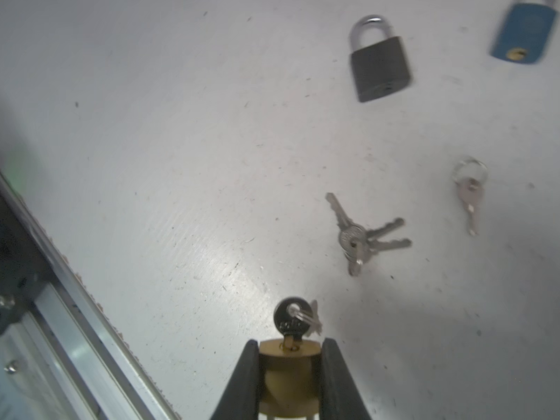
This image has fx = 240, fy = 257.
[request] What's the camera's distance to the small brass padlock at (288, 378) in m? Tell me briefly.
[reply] It's about 0.075 meters away.
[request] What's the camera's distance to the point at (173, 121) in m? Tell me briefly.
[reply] It's about 0.194 meters away.
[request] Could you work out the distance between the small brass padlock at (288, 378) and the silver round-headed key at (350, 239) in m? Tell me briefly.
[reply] Roughly 0.085 meters in a straight line.
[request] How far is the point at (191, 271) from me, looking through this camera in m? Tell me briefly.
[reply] Somewhere near 0.169 meters.
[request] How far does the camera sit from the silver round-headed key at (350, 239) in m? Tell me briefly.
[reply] It's 0.141 meters away.
